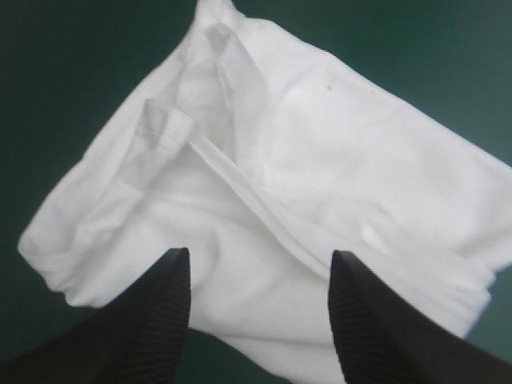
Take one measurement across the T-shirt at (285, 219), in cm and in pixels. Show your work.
True size ≈ 19.5 cm
Endpoints: (213, 334), (371, 83)
Apparent size = sqrt((371 - 213)^2 + (334 - 83)^2) = 297 px
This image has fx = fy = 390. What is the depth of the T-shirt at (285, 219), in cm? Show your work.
Depth = focal length * true size / apparent size = 390 * 19.5 / 297 = 25.6 cm
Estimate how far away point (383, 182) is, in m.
0.242
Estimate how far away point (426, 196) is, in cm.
23.0
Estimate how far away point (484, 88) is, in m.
0.242
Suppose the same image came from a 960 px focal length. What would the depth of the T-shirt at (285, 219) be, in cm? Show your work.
Depth = focal length * true size / apparent size = 960 * 19.5 / 297 = 63.0 cm
